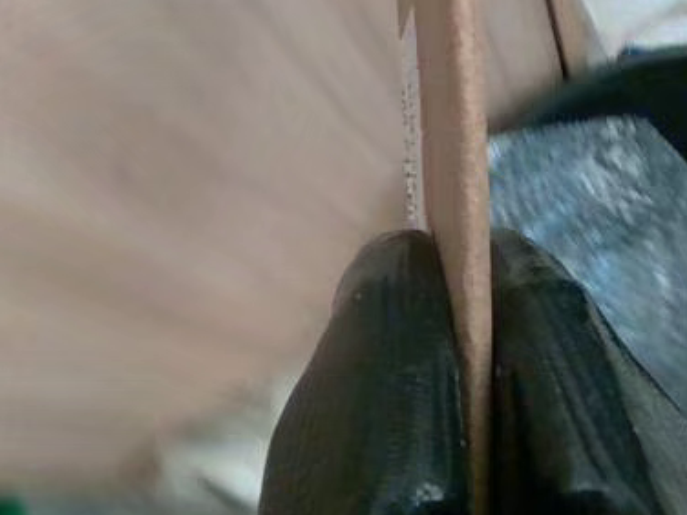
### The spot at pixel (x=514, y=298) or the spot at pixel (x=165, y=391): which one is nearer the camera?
spot at pixel (x=514, y=298)

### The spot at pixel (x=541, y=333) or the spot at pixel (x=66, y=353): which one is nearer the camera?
spot at pixel (x=541, y=333)

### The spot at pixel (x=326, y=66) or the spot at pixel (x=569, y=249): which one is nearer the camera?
spot at pixel (x=326, y=66)

